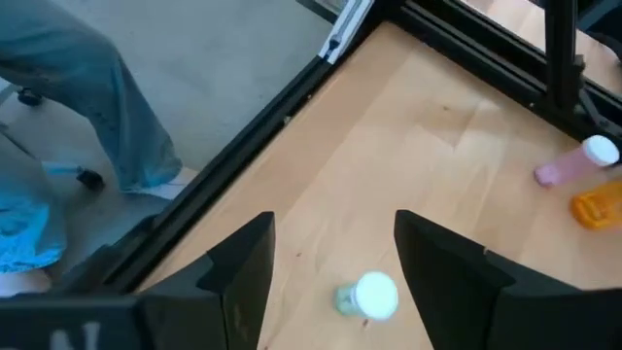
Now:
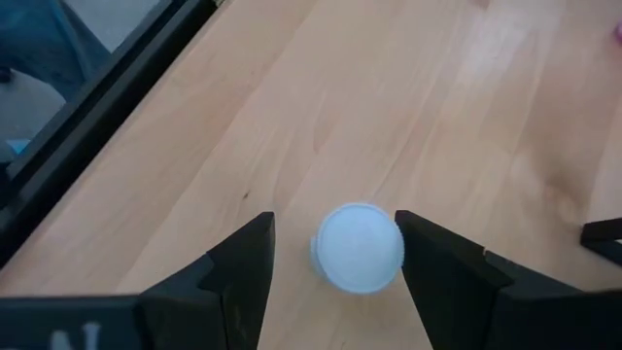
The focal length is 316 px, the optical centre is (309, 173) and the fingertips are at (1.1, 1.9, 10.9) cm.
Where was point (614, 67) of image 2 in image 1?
[534, 196]
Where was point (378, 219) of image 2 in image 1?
[390, 282]
